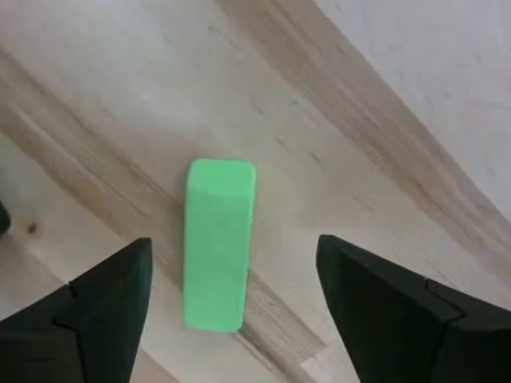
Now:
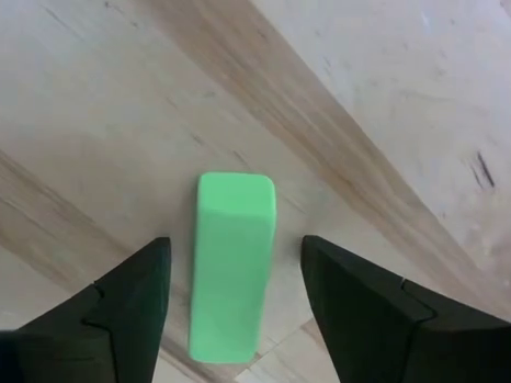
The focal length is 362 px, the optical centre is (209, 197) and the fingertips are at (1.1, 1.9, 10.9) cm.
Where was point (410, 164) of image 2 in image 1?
[482, 169]
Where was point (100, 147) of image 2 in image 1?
[193, 144]
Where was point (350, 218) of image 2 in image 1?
[419, 219]
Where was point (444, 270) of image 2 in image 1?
out of view
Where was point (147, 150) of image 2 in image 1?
[233, 149]
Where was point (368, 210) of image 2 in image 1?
[437, 211]
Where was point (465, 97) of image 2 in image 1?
out of view
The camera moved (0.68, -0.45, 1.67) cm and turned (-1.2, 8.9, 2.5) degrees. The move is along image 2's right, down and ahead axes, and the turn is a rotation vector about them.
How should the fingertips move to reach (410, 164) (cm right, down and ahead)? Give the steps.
Match in image 1: (482, 169)
Lens distortion: small
With the camera's turn undone = (482, 169) rotated by (1.2, -8.9, -2.5) degrees = (401, 155)
Shift in x = 401 - 410 = -9 px, too small to triangulate
Depth ≈ 10.4 cm
Right of the camera = (x - centre x) · depth / focal length = (410 - 209) · 10.4 / 362 = 5.8 cm
Down from the camera = (y - centre y) · depth / focal length = (164 - 197) · 10.4 / 362 = -0.9 cm
From the fingertips = (right, down, depth) - fingertips = (5.8, -0.9, 10.4) - (1.1, 1.9, 10.9) = (4.7, -2.8, -0.5) cm
Between the fingers? no
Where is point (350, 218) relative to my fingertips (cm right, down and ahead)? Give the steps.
Match in image 1: (419, 219)
Lens distortion: small
With the camera's turn undone = (419, 219) rotated by (1.2, -8.9, -2.5) degrees = (350, 203)
Shift in y = 203 - 218 = -15 px
Pixels from centre = 203 - 197 = 6 px
Depth = (focal length · move down - pixels from centre · move ahead) / shift = (362 · (-0.45) - 6 · 1.67) / (-15) = (-162.9 - 10.02) / (-15) = -172.92 / (-15) = 11.5 cm
Right of the camera = (x - centre x) · depth / focal length = (350 - 209) · 11.5 / 362 = 4.5 cm
Down from the camera = (y - centre y) · depth / focal length = (218 - 197) · 11.5 / 362 = 0.7 cm
From the fingertips = (right, down, depth) - fingertips = (4.5, 0.7, 11.5) - (1.1, 1.9, 10.9) = (3.4, -1.2, 0.6) cm
Between the fingers? maybe
